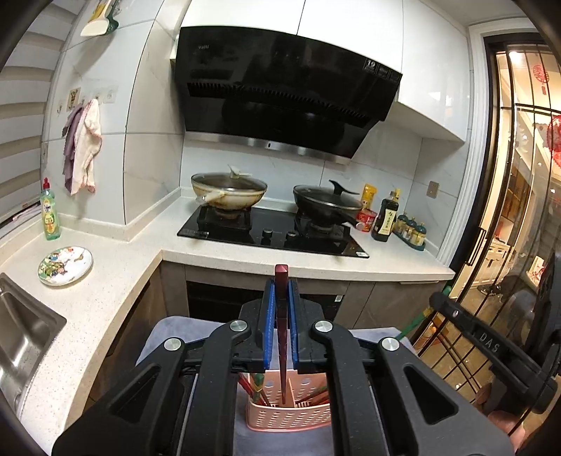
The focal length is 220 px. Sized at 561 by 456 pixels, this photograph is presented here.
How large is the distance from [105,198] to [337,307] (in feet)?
3.118

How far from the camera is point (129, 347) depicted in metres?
0.388

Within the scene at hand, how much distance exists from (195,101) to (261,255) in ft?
2.447

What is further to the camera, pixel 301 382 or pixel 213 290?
pixel 213 290

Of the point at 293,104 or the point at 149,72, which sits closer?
the point at 149,72

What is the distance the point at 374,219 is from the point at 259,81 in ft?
2.968

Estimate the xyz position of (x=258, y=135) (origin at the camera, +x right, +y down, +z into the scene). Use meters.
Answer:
(-0.110, -0.452, 0.986)

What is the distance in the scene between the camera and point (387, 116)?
3.208ft

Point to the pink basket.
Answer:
[288,417]

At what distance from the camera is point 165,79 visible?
0.590 metres

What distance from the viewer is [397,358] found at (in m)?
0.055

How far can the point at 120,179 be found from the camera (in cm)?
52.2

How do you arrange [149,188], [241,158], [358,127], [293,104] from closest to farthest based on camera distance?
[149,188], [293,104], [358,127], [241,158]

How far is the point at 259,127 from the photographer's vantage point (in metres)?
0.950

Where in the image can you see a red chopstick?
(281, 337)

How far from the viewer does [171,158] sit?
2.987 feet

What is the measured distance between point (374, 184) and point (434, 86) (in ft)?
2.350

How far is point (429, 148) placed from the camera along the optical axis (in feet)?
3.535

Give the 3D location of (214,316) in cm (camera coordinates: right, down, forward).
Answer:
(-25.8, 34.7, 76.3)
